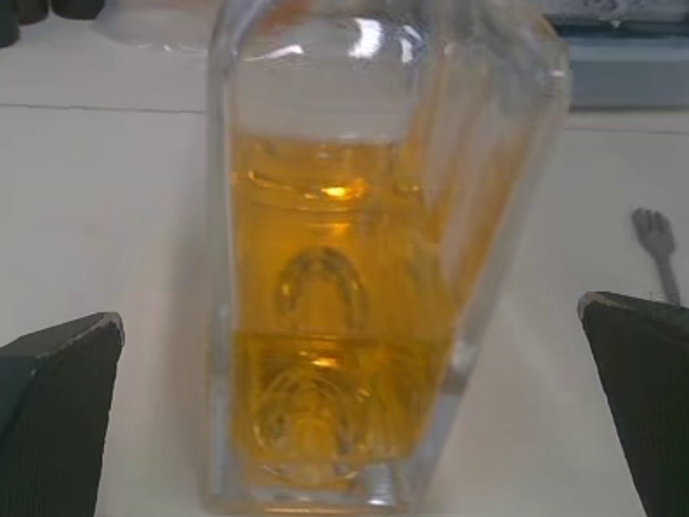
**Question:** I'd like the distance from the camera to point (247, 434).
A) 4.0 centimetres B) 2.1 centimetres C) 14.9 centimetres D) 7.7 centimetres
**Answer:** C)

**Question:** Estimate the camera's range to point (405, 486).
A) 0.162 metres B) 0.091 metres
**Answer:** A)

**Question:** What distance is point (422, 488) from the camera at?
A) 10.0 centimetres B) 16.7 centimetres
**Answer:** B)

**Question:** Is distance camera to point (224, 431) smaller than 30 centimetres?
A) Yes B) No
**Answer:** A)

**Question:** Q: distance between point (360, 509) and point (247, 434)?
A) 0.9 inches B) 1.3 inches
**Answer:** B)

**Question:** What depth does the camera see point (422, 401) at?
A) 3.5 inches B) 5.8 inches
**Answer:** B)

